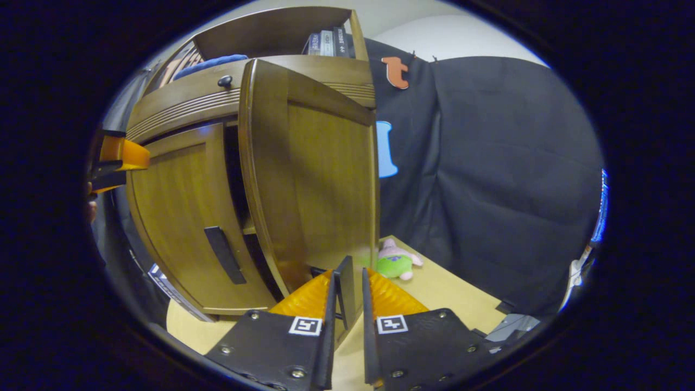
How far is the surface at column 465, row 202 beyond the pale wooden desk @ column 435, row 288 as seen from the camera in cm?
34.8 cm

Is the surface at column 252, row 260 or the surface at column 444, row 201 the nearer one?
the surface at column 252, row 260

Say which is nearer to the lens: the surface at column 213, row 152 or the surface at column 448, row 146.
the surface at column 213, row 152

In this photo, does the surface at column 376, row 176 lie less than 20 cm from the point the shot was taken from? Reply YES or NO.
NO

